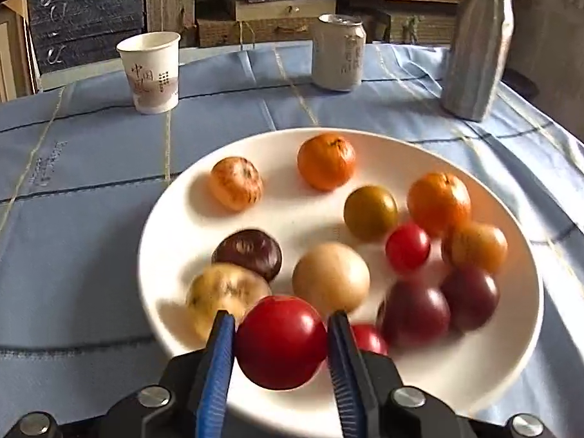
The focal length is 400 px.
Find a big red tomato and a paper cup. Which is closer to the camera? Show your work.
Big red tomato: pixel (282, 339), depth ≈ 11.1 cm
Paper cup: pixel (150, 71), depth ≈ 39.1 cm
Comparison: 11.1 < 39.1
Answer: big red tomato
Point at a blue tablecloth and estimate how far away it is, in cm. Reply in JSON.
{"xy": [15, 251], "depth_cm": 26.6}
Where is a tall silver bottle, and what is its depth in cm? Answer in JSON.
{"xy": [478, 36], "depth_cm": 37.8}
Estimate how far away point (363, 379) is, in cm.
8.6
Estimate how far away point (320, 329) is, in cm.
11.8
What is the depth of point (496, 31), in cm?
36.5
